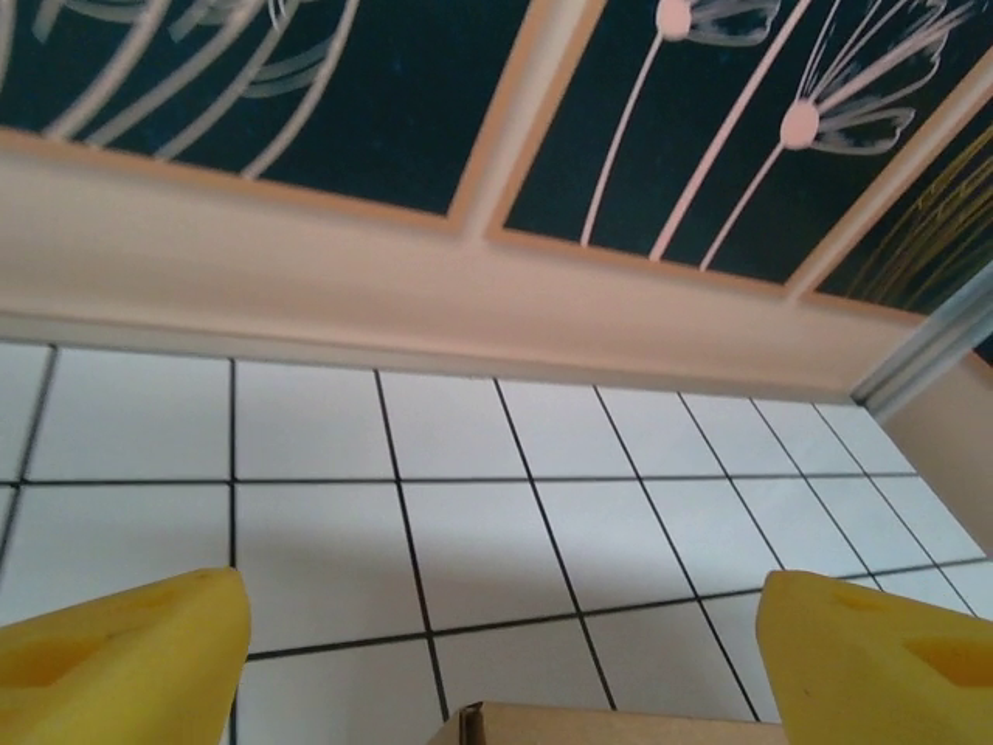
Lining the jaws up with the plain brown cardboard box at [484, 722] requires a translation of 0.2 in to the left and 3.2 in down.
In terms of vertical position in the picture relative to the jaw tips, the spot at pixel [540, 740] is further down.
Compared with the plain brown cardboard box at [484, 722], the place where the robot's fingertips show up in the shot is higher.
